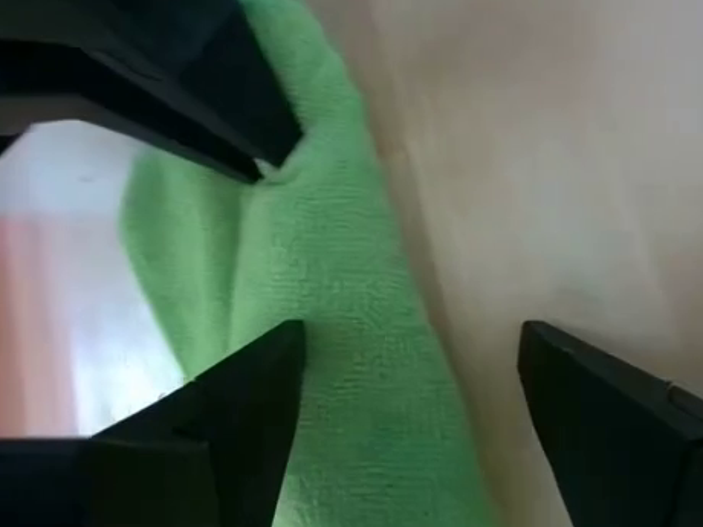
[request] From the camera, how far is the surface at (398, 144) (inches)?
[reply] 5.0 in
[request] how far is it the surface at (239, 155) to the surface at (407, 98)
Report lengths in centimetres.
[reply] 4.5 cm
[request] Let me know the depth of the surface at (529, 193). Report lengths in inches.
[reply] 4.2 in
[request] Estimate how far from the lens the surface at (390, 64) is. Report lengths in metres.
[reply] 0.128 m
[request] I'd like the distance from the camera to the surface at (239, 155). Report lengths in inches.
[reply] 5.0 in
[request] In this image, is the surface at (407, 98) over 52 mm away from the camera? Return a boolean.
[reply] True
